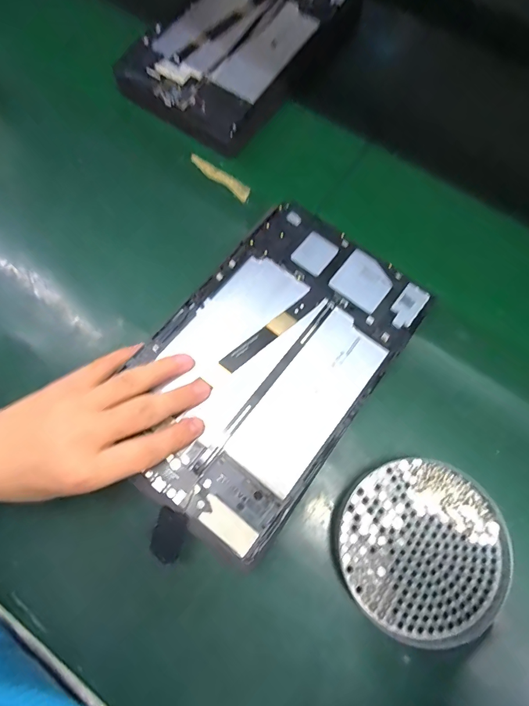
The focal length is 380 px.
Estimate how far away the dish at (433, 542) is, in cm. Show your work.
Edges: (425, 458), (425, 649)
True span: about 13.5 cm
Apparent span = 649 - 458 = 191 px
Depth = focal length * true span / apparent span = 380 * 13.5 / 191 = 26.9 cm
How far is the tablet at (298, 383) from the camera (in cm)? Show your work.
Edges: (364, 251), (155, 555)
True span: about 27.2 cm
Apparent span = sqrt((364 - 155)^2 + (555 - 251)^2) = 369 px
Depth = focal length * true span / apparent span = 380 * 27.2 / 369 = 28.0 cm
